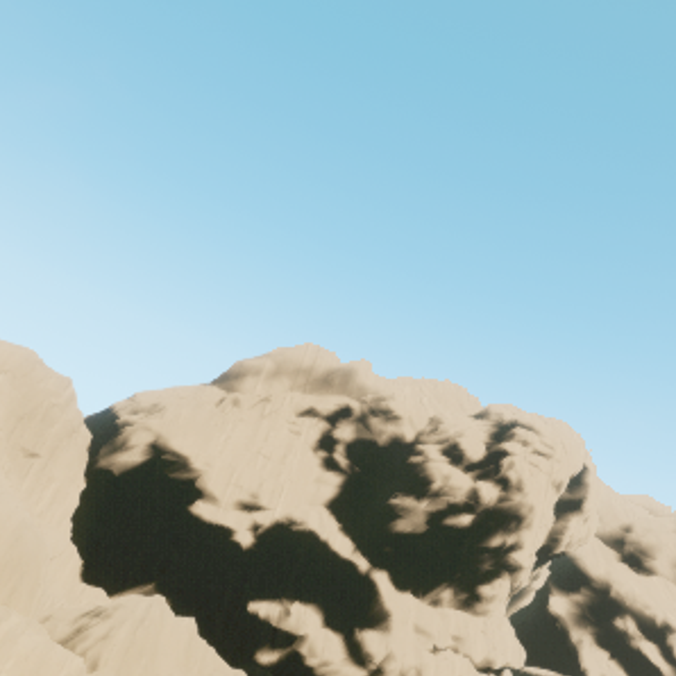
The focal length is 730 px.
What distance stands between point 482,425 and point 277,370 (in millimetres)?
20090

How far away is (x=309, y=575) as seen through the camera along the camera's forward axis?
5318cm

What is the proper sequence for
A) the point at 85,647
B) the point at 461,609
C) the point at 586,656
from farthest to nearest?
the point at 586,656, the point at 461,609, the point at 85,647

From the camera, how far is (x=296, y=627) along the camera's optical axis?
49280mm

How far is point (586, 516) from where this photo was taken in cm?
6142

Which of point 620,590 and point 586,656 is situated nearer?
point 586,656

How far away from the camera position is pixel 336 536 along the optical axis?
53003mm

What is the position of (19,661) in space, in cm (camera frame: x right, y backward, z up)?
(-1192, -2734, -1228)

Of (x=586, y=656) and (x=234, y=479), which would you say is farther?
(x=586, y=656)

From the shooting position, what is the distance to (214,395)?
65.9m

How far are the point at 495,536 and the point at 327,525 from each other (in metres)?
12.5

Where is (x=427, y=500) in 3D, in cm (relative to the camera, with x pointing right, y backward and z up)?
(687, -5449, -1255)

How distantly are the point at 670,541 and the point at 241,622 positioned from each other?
1967 inches

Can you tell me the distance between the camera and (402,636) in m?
48.7

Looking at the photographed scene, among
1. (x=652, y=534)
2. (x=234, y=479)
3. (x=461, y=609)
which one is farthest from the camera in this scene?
(x=652, y=534)

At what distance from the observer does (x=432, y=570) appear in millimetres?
53197

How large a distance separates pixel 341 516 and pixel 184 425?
1434cm

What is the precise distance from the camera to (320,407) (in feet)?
213

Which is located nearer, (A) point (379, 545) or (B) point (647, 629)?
(A) point (379, 545)

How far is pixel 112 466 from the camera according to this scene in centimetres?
5465

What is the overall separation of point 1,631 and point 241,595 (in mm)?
24821

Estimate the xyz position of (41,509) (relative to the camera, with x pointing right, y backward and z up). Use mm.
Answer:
(-19728, -48905, -11721)

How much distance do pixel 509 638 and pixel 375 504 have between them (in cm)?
1360
